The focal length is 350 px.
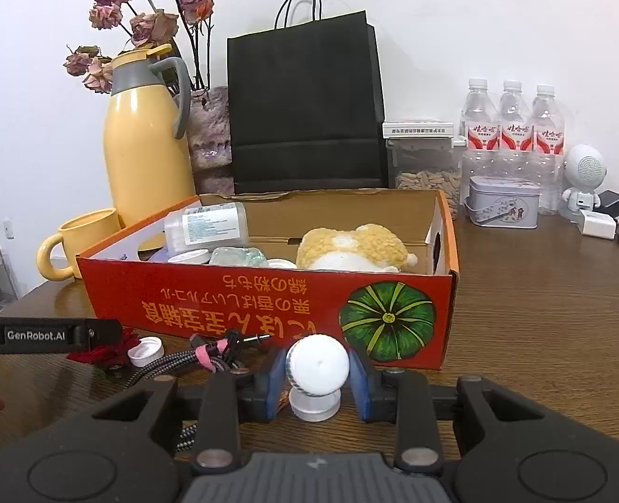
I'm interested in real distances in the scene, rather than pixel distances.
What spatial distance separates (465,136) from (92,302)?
572mm

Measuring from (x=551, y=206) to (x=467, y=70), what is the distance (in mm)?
279

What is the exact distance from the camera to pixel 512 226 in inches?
17.96

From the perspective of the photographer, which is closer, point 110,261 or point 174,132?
point 110,261

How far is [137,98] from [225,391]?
50.2cm

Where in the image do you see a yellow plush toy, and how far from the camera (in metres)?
[353,248], 0.287 metres

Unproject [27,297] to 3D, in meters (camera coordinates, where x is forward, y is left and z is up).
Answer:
(0.391, 0.417, -0.060)

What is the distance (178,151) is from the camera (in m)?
0.49

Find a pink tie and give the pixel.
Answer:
[208,357]

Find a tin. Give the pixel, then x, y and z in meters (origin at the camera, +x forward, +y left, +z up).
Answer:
[502, 201], at (0.447, -0.277, 0.076)

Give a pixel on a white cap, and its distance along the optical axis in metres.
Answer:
(146,350), 0.237 metres

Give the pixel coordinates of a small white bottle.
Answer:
[317, 366]

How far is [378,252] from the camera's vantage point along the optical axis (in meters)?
0.30

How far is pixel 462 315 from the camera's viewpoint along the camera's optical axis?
268 mm

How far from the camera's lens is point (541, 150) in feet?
1.54

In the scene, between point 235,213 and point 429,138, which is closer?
point 235,213

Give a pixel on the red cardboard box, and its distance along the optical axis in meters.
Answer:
(250,309), 0.234 meters

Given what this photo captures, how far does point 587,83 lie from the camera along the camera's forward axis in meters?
0.43

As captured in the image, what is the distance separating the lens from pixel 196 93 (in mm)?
546

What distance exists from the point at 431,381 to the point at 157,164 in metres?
0.45

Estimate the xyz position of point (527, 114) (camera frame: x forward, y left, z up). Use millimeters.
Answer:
(479, -366, 239)

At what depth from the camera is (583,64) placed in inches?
16.51

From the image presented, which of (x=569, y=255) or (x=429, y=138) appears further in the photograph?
(x=429, y=138)
